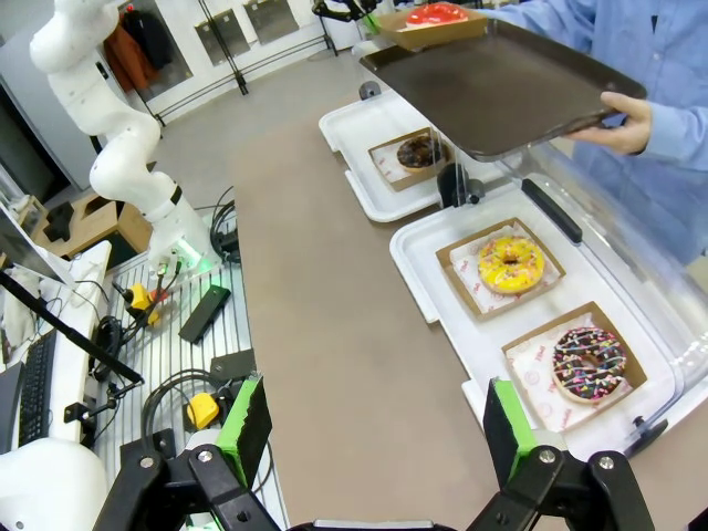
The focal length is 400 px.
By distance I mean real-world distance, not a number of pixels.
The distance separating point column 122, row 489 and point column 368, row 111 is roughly 39 inches.
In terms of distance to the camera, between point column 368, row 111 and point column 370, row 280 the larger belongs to point column 368, row 111.
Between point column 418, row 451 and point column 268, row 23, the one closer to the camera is point column 418, row 451.
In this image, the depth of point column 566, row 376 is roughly 16 inches.
